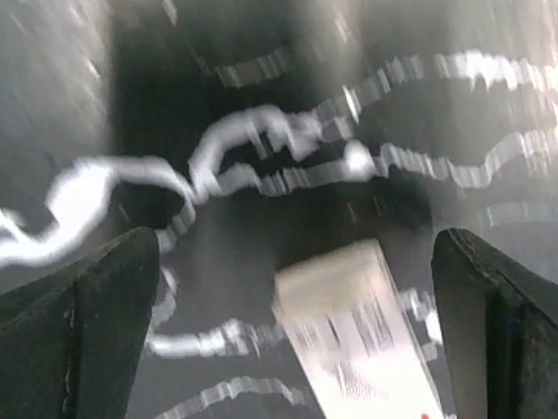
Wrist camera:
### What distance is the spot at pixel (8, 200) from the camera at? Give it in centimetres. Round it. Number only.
15

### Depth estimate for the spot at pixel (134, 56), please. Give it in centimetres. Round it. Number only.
14

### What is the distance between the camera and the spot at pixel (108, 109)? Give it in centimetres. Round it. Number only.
14

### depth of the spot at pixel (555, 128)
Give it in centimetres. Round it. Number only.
15

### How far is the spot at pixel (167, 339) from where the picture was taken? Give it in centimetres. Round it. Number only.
17

